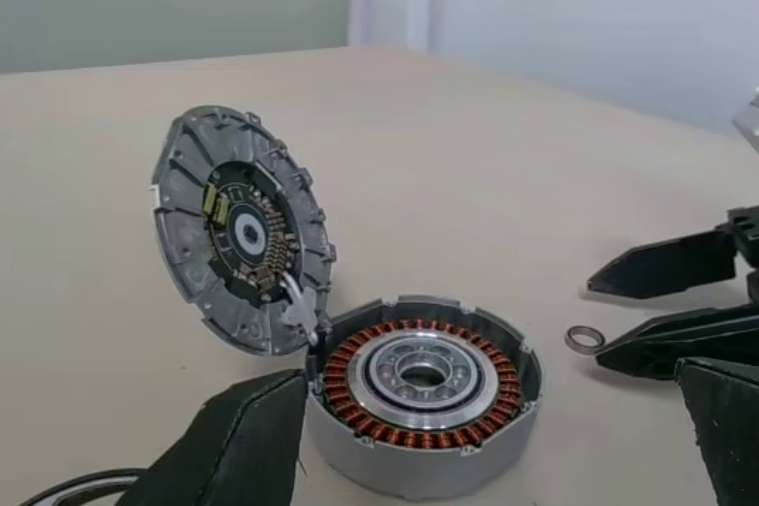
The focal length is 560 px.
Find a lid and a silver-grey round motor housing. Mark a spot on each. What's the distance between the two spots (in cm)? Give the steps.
Lid: pixel (249, 255), depth ~ 19.1 cm
Silver-grey round motor housing: pixel (390, 469), depth ~ 17.3 cm
Offset in the image plane ~ 8.5 cm
Depth offset = 19.1 - 17.3 = 1.8 cm
Distance = sqrt(offset in the image plane**2 + depth offset**2) = sqrt(8.5**2 + 1.8**2) = 8.7 cm
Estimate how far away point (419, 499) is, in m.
0.18
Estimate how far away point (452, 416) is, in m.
0.19
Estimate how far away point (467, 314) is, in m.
0.23
